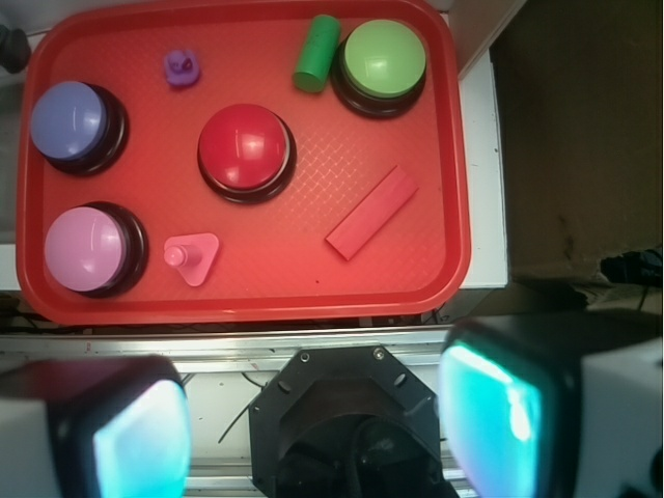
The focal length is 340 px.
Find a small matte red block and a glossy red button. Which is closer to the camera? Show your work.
Small matte red block: at (371, 213), depth ≈ 30.6 cm
Glossy red button: at (245, 151), depth ≈ 27.7 cm
Depths: 27.7 < 30.6
Closer to the camera: glossy red button
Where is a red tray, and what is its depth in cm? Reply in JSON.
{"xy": [448, 156], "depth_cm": 30.7}
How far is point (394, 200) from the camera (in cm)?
30.7
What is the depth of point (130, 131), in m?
0.313
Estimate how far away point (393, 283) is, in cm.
30.6
